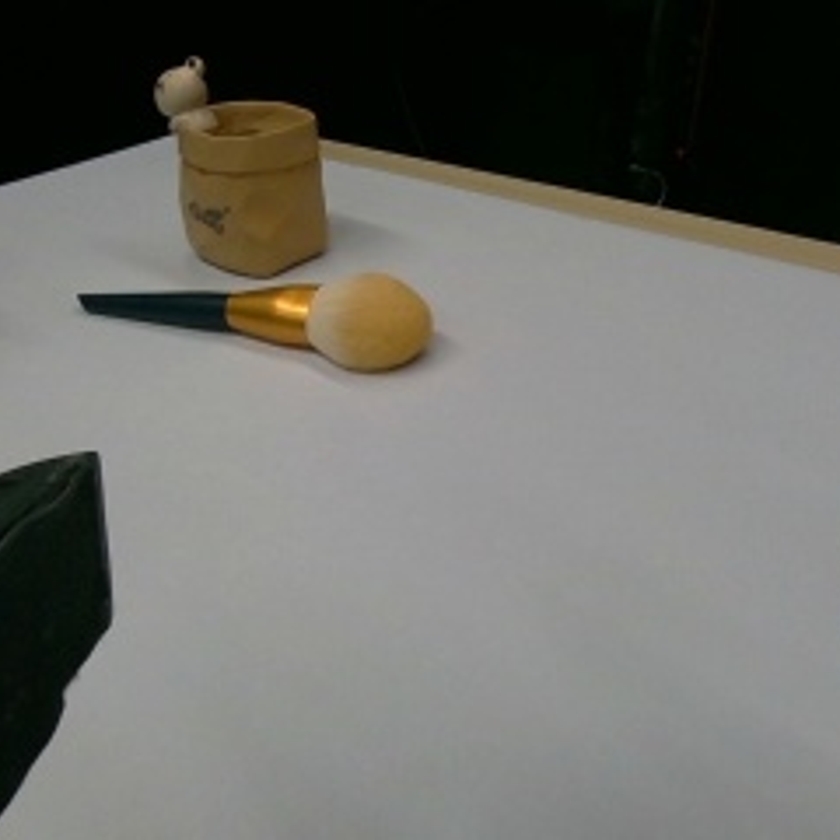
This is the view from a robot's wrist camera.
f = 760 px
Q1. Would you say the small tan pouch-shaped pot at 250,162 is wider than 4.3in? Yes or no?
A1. No.

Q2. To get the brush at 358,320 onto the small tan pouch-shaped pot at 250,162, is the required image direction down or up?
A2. Up.

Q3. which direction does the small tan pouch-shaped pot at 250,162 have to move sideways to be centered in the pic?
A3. Right.

